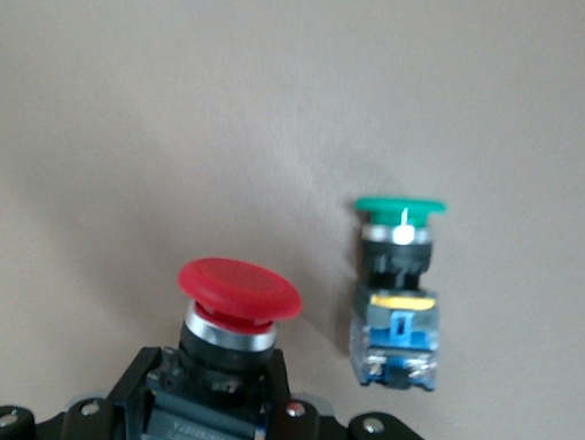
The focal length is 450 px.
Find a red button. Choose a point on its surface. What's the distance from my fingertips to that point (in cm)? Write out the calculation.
Where the fingertips would meet: pixel (212, 376), depth: about 16.4 cm
Red button: pixel (240, 295), depth: about 13.1 cm
Ahead = object depth - fingertip depth = 13.1 - 16.4 = -3.3 cm
Right of the fingertips: about 1.0 cm
Down from the fingertips: about -3.6 cm
Distance = sqrt(ahead^2 + right^2 + down^2) = sqrt((-3.3)^2 + 1.0^2 + (-3.6)^2) = 5.0 cm
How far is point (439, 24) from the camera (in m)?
0.206
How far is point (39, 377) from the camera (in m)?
0.228
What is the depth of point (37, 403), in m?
0.228
